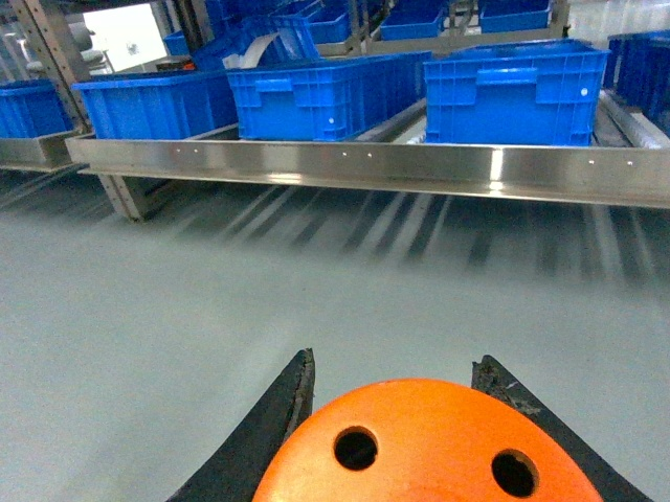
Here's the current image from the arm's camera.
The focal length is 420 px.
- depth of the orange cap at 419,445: 0.062 meters.
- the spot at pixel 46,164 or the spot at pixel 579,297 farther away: The spot at pixel 46,164.
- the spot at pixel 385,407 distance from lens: 0.067 meters.
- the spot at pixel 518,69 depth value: 0.772 meters.
